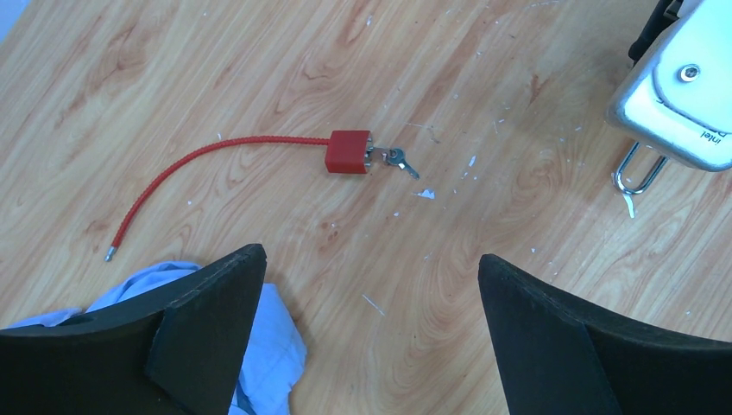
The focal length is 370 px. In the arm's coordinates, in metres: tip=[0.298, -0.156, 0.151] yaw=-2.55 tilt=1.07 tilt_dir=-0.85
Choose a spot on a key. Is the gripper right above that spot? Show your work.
Key: at (394, 160)
Spot straight below the gripper: (414, 269)
Gap right in the picture ≈ -0.015 m
Gap up in the picture ≈ 0.086 m
Picture right, in the arm's axes = (cos(yaw), sin(yaw)) = (cos(-2.55), sin(-2.55)) = (-0.830, -0.558)
Picture up, in the arm's axes = (-sin(yaw), cos(yaw)) = (0.558, -0.830)
Move = gap right × picture right + gap up × picture up = -0.015 × (-0.830, -0.558) + 0.086 × (0.558, -0.830) = (0.060, -0.063) m
Goal = tip + move = (0.298, -0.156) + (0.060, -0.063) = (0.358, -0.219) m
Length of the move = √(0.060² + (-0.063)²) = 0.087 m
Lined up (within 0.02 m)? 0.087 ≥ 0.02, so no
